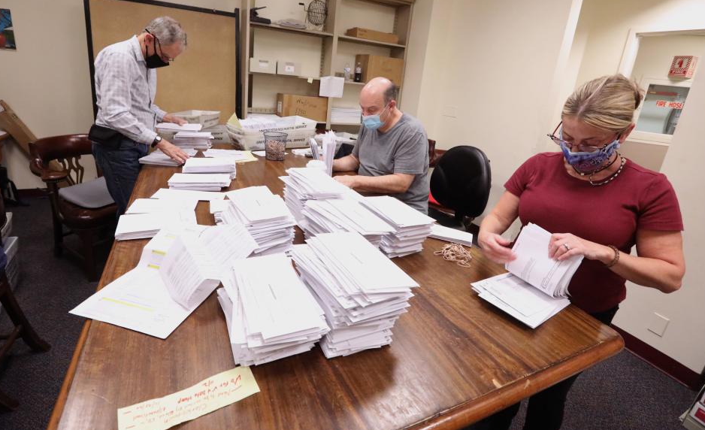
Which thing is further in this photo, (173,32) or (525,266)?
(173,32)

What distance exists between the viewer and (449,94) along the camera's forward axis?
13.6 ft

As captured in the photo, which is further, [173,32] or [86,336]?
[173,32]

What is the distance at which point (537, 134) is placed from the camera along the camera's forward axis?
327cm

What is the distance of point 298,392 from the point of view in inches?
27.5

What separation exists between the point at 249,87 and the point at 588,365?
12.7 ft

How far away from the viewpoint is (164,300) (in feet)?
3.04

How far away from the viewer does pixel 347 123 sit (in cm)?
422

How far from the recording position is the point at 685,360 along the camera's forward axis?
2.02 metres

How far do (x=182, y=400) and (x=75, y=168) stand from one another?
3.17 meters

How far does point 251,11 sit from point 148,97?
1.74m

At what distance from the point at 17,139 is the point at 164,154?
2409mm

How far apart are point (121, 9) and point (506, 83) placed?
11.5ft

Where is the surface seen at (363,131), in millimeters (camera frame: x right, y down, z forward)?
(69, -523, 2323)

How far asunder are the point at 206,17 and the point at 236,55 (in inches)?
15.6

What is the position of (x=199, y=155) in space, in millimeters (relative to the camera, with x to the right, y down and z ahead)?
(-971, -380, 2355)

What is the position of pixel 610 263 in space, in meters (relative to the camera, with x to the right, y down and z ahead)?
(0.74, 0.14, 1.05)

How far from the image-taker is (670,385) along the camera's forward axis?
80.3 inches

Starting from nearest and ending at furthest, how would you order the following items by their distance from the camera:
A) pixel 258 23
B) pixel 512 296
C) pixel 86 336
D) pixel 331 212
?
pixel 86 336, pixel 512 296, pixel 331 212, pixel 258 23

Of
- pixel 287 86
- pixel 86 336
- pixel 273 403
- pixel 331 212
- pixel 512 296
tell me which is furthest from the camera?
pixel 287 86

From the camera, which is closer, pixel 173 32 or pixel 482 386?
pixel 482 386

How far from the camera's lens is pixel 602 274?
1172 mm

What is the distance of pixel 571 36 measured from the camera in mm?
2984
